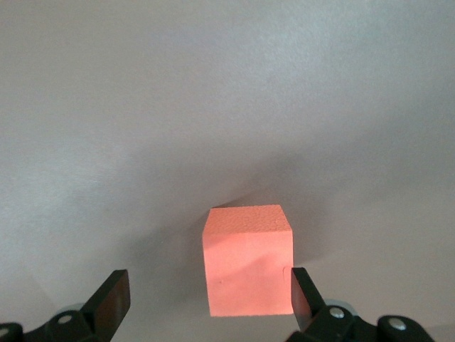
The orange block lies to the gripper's right.
